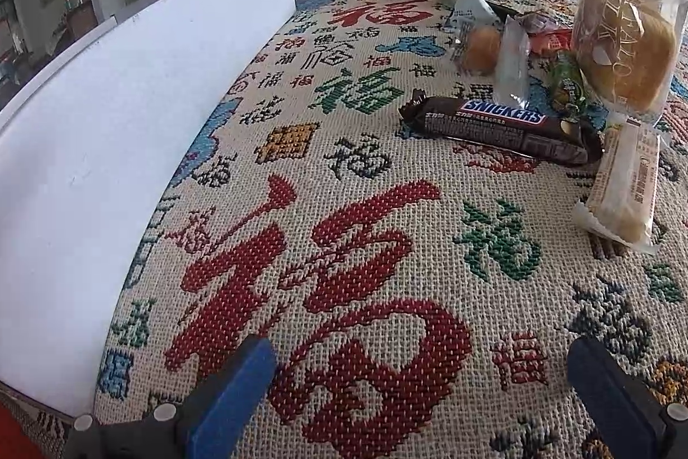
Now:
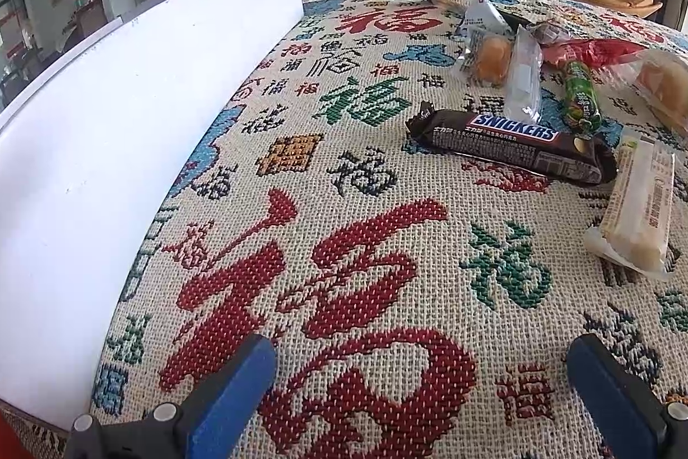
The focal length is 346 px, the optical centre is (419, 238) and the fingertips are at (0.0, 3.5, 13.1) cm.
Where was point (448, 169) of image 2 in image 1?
[440, 152]
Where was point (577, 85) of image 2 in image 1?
[563, 71]
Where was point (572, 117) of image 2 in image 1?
[559, 102]
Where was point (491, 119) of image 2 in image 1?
[480, 104]
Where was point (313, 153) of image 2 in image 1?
[310, 141]
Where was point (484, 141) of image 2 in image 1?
[474, 125]
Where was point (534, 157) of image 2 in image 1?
[522, 139]
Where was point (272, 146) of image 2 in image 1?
[269, 135]
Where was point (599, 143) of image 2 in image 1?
[585, 126]
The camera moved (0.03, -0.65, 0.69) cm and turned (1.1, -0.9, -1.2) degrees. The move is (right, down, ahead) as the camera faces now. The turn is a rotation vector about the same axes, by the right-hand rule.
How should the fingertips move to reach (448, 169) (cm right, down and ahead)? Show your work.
Same point in image 1: (440, 152)
Lens distortion: small
Without the rotation = (440, 152) rotated by (-1.1, 0.9, 1.2) degrees = (447, 159)
Disparity in y = 159 - 169 = -10 px
Pixels from centre = 159 - 238 = -79 px
Depth = (focal length * move down - pixels from centre * move ahead) / disparity = (346 * (-0.65) - (-79) * 0.69) / (-10) = (-224.9 - (-54.51)) / (-10) = -170.39 / (-10) = 17.0 cm
Right of the camera = (x - centre x) * depth / focal length = (448 - 419) * 17.0 / 346 = 1.4 cm
Down from the camera = (y - centre y) * depth / focal length = (169 - 238) * 17.0 / 346 = -3.4 cm
Offset = (right, down, depth) - fingertips = (1.4, -3.4, 17.0) - (0.0, 3.5, 13.1) = (1.4, -6.9, 3.9) cm
Between the fingers? no
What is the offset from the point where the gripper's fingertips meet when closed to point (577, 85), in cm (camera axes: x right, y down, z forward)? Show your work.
Same point in image 1: (563, 71)
Lens distortion: too large to triangulate
Estimated depth ~ 19.2 cm
Right of the camera ~ 10.3 cm
Down from the camera ~ -9.9 cm
Offset = (right, down, depth) - fingertips = (10.3, -9.9, 19.2) - (0.0, 3.5, 13.1) = (10.3, -13.4, 6.1) cm
Between the fingers? no
